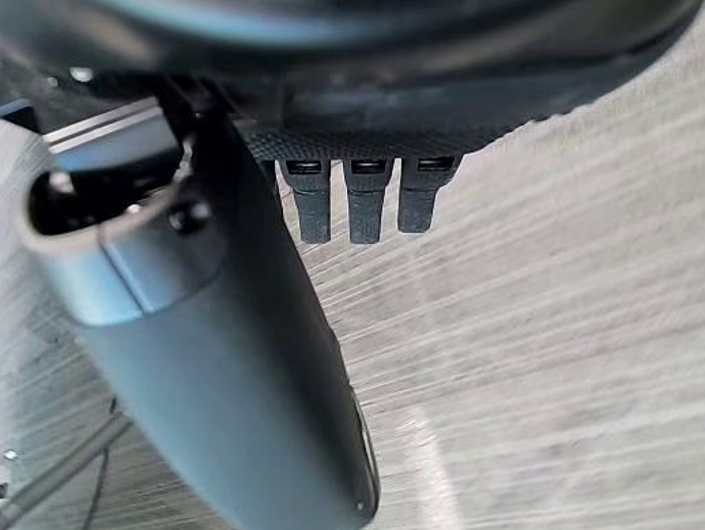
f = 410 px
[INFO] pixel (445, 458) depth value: 58.2 cm
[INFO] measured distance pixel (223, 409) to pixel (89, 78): 4.5 cm
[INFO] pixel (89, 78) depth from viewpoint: 4.9 cm
